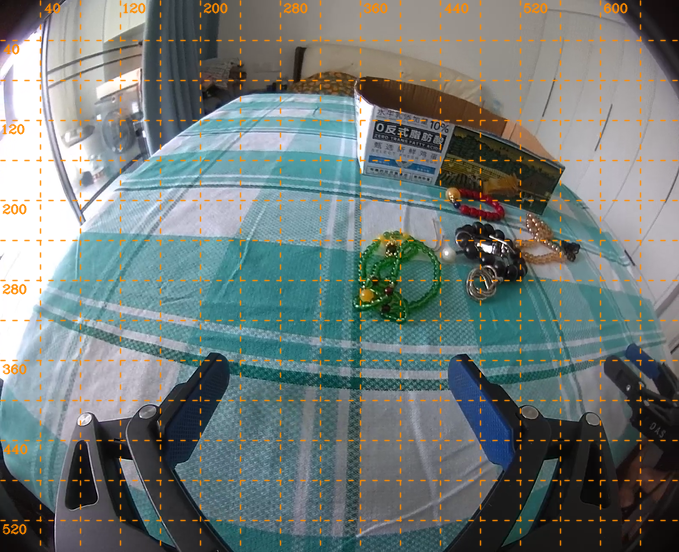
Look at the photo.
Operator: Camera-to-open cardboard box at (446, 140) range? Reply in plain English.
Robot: Close to 23.2 cm.
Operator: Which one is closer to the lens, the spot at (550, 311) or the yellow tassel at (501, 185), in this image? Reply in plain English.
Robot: Should be the spot at (550, 311).
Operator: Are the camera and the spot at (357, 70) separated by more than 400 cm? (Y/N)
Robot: N.
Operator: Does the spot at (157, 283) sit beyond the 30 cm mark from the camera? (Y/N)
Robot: N.
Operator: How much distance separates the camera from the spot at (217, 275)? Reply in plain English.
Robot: About 15.9 cm from the camera.
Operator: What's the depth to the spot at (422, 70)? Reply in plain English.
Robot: The camera is 166.8 cm from the spot at (422, 70).
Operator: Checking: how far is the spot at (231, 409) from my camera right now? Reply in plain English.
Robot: I'd say 10.8 cm.
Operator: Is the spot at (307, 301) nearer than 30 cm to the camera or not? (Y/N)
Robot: Y.
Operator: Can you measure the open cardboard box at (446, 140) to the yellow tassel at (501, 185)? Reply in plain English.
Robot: 9.9 cm
